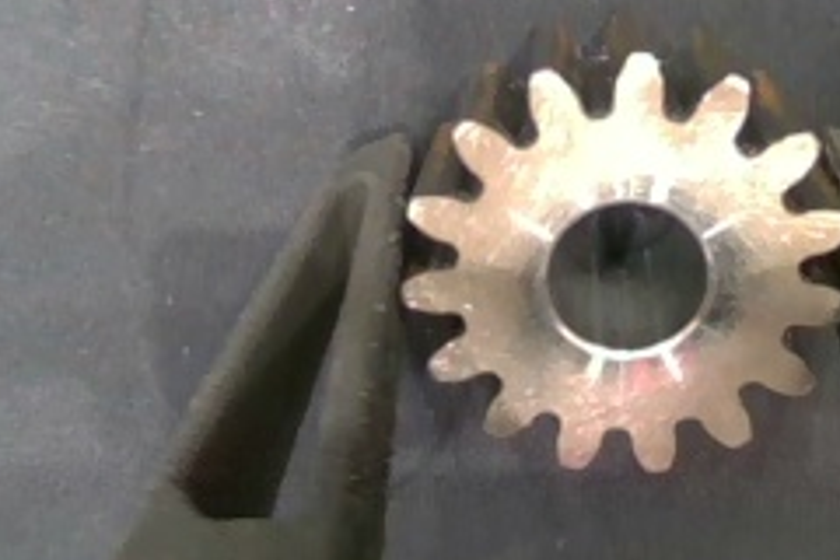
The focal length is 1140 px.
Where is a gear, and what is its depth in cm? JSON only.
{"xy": [624, 288], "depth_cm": 11.5}
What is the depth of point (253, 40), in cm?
12.4
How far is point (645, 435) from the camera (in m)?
0.109
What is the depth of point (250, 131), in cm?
12.8
